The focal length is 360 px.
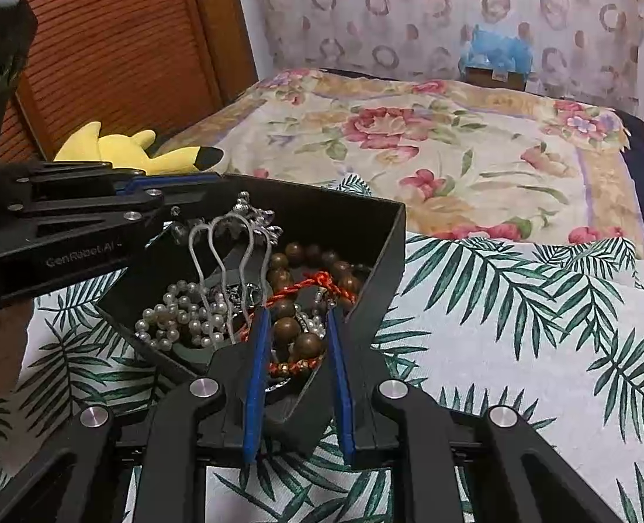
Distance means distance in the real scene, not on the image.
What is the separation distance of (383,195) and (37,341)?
65.9 cm

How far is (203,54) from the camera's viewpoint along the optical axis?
111.8cm

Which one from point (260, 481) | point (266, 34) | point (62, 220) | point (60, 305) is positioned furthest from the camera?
point (266, 34)

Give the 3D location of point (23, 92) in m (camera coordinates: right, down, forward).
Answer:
(-0.753, -0.413, 0.600)

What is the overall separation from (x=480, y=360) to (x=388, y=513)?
93mm

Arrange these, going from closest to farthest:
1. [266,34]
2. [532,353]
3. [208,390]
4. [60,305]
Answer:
[208,390] < [532,353] < [60,305] < [266,34]

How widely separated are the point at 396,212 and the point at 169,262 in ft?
0.46

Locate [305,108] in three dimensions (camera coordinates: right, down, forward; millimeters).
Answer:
(-50, -509, 1131)

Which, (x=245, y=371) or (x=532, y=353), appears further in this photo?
(x=532, y=353)

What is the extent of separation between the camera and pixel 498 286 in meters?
0.21

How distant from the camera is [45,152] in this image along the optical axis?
2.365ft

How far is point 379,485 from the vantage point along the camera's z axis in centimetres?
14.3

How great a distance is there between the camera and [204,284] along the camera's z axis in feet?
0.73

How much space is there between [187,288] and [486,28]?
191.3 cm

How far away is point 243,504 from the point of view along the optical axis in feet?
0.47

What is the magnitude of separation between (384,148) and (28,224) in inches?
34.92

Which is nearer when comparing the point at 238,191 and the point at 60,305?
the point at 238,191

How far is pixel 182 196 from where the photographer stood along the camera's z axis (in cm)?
15.7

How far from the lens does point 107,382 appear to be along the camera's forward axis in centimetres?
19.8

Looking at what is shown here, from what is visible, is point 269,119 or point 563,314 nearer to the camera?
point 563,314

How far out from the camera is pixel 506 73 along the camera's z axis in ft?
4.51

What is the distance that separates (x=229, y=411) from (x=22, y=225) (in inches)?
3.62

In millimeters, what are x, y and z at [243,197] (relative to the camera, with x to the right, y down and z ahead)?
(-42, -34, 189)
